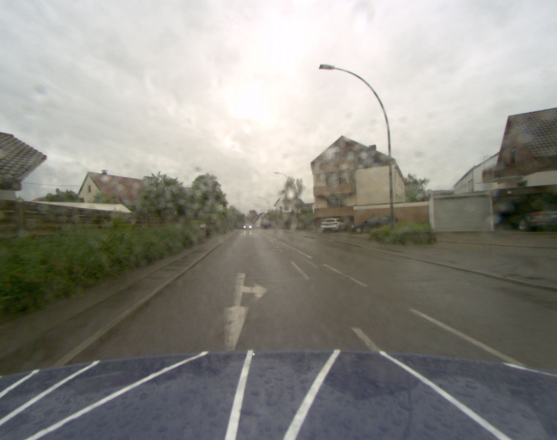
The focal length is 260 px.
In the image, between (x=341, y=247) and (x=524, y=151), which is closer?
(x=341, y=247)

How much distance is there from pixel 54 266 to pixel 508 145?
30449mm

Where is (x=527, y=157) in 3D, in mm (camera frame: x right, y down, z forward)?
(17253, -4370, 20138)

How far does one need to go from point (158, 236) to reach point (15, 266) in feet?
24.3

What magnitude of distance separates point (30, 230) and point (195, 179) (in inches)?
1905

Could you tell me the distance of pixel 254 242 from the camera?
18819 mm

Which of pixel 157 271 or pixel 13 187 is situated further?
pixel 157 271

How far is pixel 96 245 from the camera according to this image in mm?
5971

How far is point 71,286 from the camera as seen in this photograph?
4.71 meters

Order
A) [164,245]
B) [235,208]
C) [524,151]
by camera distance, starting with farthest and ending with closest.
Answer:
[235,208] → [524,151] → [164,245]

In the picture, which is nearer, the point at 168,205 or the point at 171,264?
the point at 171,264

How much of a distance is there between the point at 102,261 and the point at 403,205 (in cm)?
2362

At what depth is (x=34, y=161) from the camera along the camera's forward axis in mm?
6753

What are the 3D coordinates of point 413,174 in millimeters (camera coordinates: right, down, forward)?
(37003, -12773, 76515)

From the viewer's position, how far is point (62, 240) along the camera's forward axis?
5433 millimetres

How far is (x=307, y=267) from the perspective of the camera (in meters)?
8.78

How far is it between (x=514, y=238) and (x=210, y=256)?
1463cm

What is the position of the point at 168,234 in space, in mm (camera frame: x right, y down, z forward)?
(-5444, 687, 12002)

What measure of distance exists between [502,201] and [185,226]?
21689 mm

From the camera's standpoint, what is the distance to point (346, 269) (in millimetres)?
8347

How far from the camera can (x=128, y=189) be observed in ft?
111

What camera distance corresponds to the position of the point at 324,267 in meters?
8.65

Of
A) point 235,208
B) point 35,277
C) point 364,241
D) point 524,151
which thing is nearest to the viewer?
point 35,277
